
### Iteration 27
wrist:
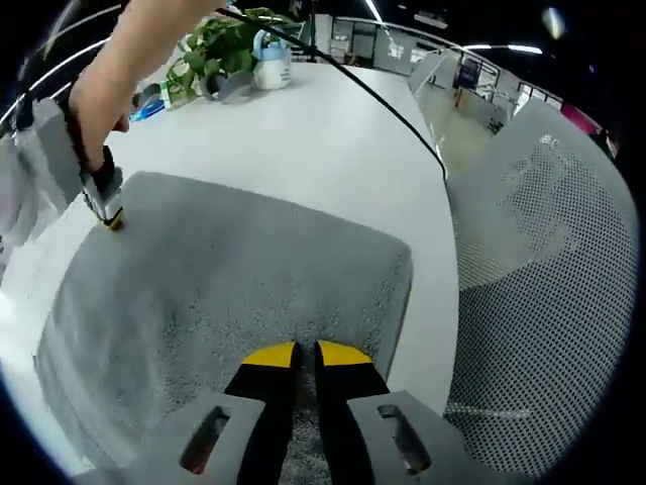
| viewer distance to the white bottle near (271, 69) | 17.0 inches |
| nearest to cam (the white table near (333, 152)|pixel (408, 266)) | pixel (408, 266) |
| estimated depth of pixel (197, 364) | 4.0 inches |

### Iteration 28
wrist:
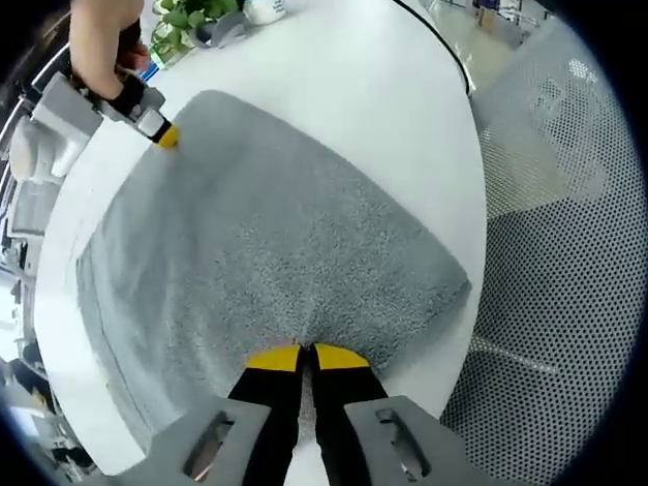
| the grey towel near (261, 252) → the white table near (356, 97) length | 6.8 inches |
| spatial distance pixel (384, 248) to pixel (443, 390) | 4.1 inches |
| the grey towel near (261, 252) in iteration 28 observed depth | 5.3 inches |

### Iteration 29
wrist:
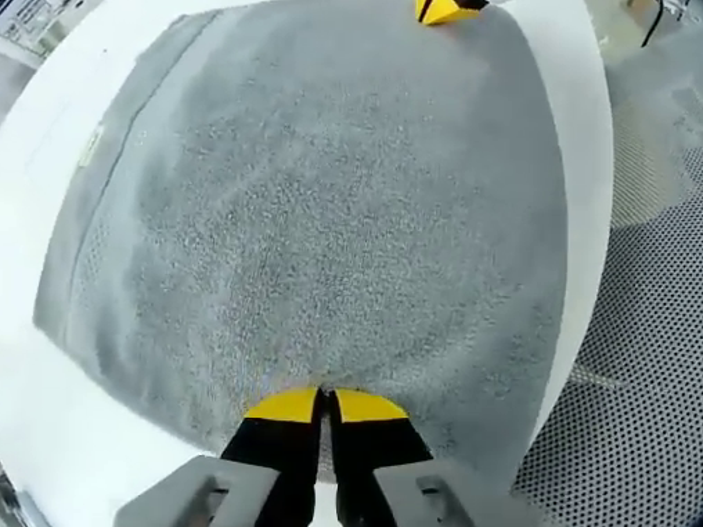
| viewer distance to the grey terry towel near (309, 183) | 5.5 inches |
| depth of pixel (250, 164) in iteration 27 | 9.3 inches |

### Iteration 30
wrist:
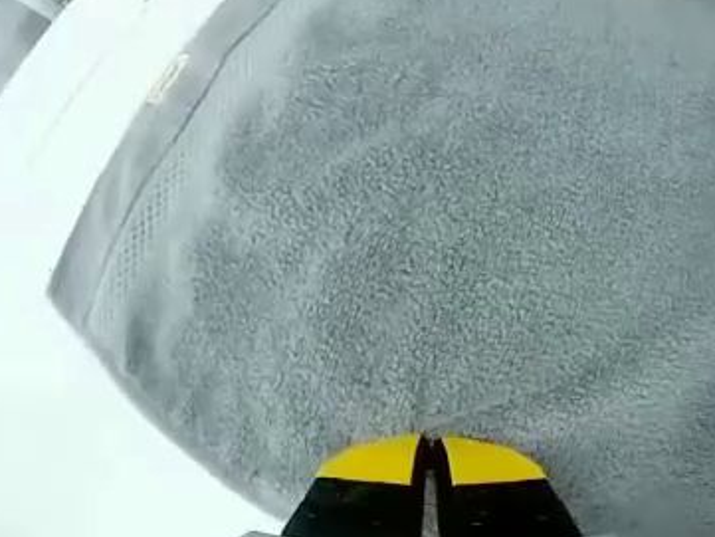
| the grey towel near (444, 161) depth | 5.8 inches |
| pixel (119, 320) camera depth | 7.2 inches |
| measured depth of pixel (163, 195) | 8.1 inches |

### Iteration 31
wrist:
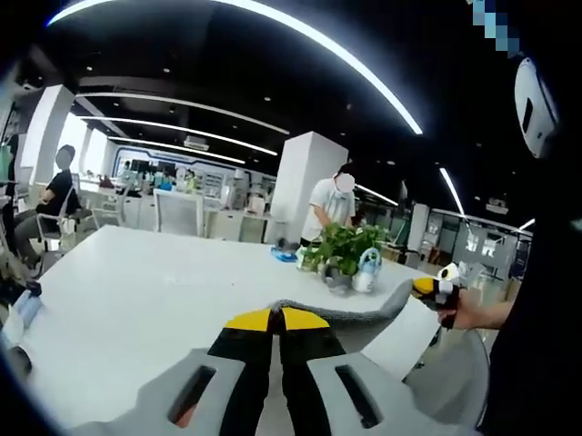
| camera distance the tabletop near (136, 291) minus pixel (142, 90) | -78.6 inches |
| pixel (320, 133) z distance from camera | 145.3 inches |
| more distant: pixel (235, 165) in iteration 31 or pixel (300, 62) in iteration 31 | pixel (235, 165) in iteration 31 |
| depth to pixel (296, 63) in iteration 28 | 8.6 inches |
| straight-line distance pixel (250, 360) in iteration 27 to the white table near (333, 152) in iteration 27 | 9.8 inches |
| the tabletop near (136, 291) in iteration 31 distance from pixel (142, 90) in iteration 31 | 166.7 inches |
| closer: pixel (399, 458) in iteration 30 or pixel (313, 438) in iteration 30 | pixel (399, 458) in iteration 30 |
